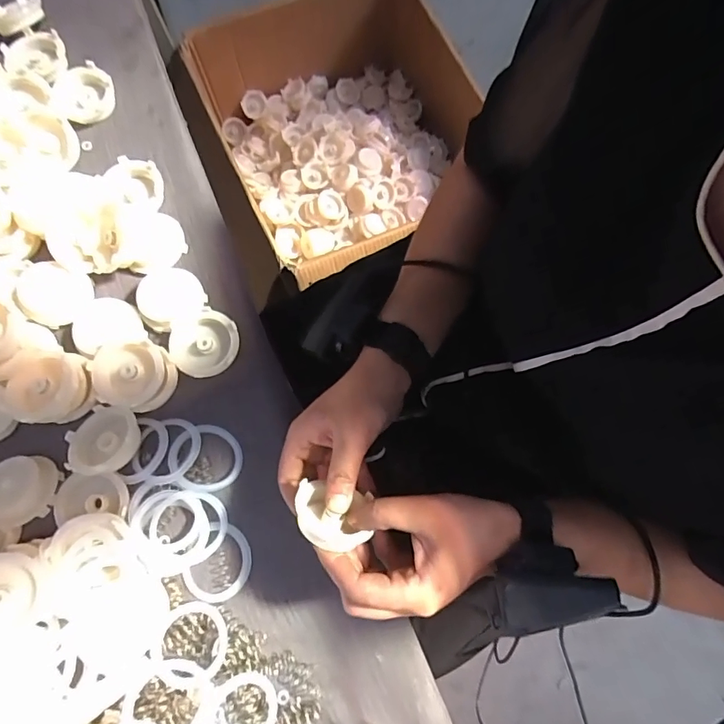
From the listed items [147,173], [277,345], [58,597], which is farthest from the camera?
[277,345]

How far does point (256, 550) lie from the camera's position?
1.182 feet

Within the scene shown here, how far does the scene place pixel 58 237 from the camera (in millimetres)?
372

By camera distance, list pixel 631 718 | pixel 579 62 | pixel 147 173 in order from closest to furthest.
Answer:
pixel 579 62
pixel 147 173
pixel 631 718

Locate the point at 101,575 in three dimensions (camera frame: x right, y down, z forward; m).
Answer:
(-0.186, 0.152, 0.328)

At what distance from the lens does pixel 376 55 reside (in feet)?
3.475

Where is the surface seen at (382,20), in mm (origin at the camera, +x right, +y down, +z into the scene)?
(44, -721, 971)

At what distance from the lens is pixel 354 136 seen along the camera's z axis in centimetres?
89.6

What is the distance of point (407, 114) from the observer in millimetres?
985

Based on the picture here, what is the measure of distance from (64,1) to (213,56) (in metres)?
0.494

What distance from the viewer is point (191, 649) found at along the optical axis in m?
0.330

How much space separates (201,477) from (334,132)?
2.428 ft

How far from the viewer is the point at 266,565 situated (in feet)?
1.166

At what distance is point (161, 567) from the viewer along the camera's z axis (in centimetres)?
33.2

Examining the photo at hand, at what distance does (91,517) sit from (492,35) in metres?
1.593

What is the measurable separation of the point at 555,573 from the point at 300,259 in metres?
0.715

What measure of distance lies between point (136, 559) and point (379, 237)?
0.567 meters

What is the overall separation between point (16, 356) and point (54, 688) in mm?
228

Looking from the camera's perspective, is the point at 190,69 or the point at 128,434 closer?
the point at 128,434

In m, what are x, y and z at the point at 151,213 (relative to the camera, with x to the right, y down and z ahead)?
(-0.183, -0.129, 0.398)

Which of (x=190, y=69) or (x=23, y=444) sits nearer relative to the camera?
(x=23, y=444)

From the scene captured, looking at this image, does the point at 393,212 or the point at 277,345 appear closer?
the point at 277,345

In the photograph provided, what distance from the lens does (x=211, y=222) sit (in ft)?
1.352
